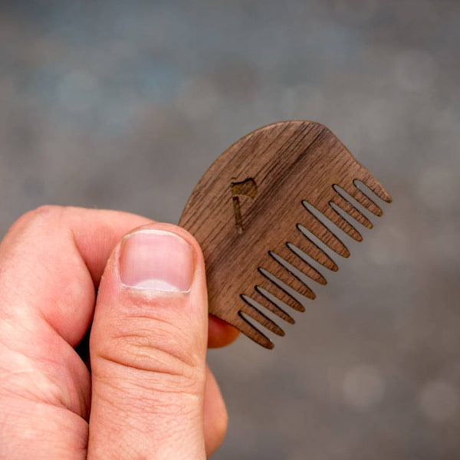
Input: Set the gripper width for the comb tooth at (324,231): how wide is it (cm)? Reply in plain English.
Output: Side to side, the width of the comb tooth at (324,231) is about 0.3 cm.
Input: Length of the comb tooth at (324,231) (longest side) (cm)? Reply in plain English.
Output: Tip to tip, the comb tooth at (324,231) measures about 1.4 cm.
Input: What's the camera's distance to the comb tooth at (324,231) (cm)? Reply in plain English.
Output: Along the camera's viewing axis, the comb tooth at (324,231) is 18.8 cm out.
